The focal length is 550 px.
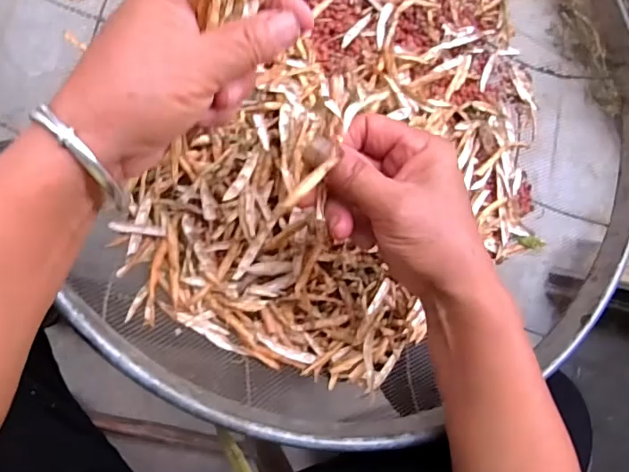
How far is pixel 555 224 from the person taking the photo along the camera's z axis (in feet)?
3.062

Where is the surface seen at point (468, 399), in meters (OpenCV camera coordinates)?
(0.092, 0.089, 0.302)

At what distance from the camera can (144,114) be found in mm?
197

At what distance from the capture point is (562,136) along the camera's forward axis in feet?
3.181

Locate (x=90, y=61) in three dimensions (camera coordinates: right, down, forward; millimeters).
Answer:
(-81, -70, 193)

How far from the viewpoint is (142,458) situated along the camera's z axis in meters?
0.746

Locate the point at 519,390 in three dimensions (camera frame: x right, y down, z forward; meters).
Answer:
(0.120, 0.081, 0.293)

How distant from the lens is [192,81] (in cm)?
20.4

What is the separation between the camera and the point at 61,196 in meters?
0.197

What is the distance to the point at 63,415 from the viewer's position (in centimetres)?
32.7

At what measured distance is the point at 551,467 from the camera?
29.3 centimetres

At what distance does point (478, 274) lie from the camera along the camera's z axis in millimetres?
288
